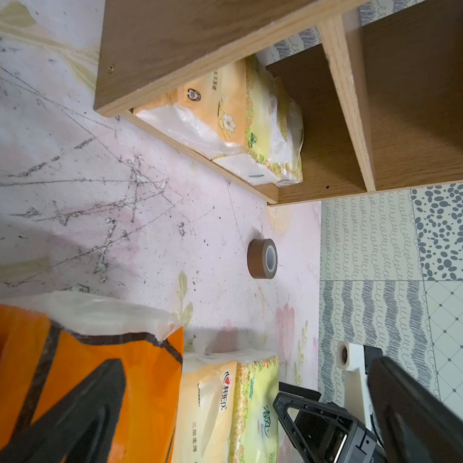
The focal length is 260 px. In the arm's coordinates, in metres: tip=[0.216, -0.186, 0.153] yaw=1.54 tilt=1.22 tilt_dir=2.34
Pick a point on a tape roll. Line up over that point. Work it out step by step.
Tape roll: pixel (263, 251)
Spot straight below the gripper: (120, 355)
Error right in the image ≈ 0.246 m
Error up in the image ≈ 0.091 m
Image right, in the arm's axes = (cos(yaw), sin(yaw)) = (cos(1.54), sin(1.54)) = (0.031, 1.000)
Image up, in the arm's axes = (-sin(yaw), cos(yaw)) = (-1.000, 0.031)
Move = error right * image right + error up * image up = 0.246 * (0.031, 1.000) + 0.091 * (-1.000, 0.031) = (-0.083, 0.249) m
Goal = tip + move = (0.216, -0.186) + (-0.083, 0.249) = (0.133, 0.063) m
Distance to move = sqrt((-0.083)^2 + 0.249^2) = 0.262 m
Lined up to begin with (within 0.02 m)? 0.262 >= 0.02, so no
